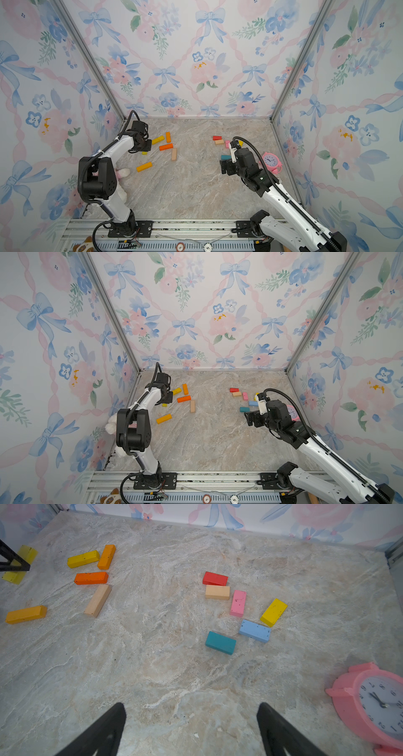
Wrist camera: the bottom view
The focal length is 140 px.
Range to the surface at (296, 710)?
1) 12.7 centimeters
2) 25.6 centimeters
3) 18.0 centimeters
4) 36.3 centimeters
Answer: 2
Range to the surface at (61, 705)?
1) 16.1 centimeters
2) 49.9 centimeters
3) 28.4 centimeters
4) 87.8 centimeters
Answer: 3
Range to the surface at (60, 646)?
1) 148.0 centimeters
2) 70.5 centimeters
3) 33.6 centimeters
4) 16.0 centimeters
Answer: 3
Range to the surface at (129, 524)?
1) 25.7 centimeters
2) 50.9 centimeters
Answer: 2
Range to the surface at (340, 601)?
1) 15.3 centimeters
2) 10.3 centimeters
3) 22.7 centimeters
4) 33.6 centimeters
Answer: 4
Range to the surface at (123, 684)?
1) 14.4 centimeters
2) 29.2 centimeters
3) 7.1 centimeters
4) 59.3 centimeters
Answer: 2
